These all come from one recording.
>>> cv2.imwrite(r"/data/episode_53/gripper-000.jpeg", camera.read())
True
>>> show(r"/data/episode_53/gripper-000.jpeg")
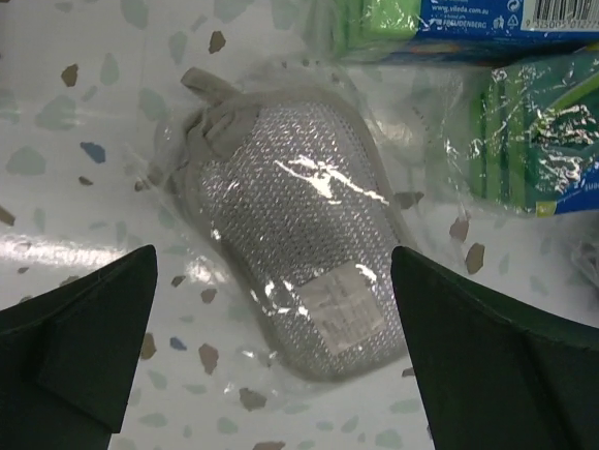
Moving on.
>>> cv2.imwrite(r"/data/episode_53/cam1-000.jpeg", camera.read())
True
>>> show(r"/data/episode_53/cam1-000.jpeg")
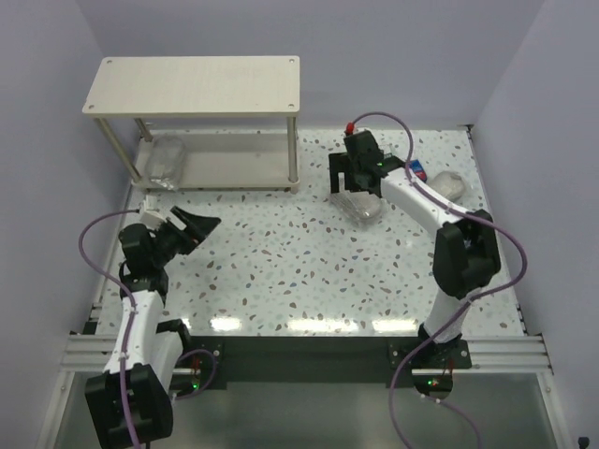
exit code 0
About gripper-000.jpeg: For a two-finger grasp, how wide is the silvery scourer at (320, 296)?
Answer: Around 8.4 centimetres, I'd say.
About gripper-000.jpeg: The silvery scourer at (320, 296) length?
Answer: Somewhere around 15.5 centimetres.
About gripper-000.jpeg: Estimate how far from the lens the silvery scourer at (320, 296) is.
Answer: Roughly 19.1 centimetres from the viewpoint.
